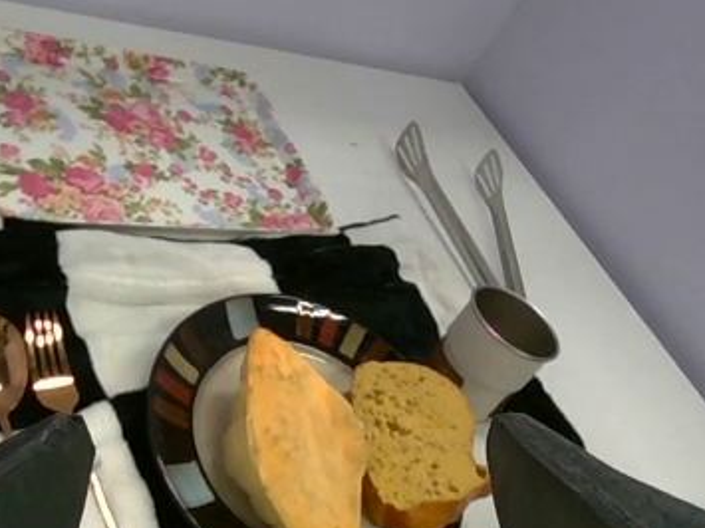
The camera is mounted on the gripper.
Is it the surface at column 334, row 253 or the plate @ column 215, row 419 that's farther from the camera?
The surface at column 334, row 253
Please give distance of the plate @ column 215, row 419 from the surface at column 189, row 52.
Approximately 443 mm
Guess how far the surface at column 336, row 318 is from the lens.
Approximately 558 mm
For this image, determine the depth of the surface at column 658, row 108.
Approximately 898 mm
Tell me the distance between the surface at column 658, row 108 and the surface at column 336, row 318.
Approximately 532 mm
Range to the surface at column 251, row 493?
Approximately 417 mm
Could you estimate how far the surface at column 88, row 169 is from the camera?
Approximately 579 mm
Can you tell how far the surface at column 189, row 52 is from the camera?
Approximately 777 mm
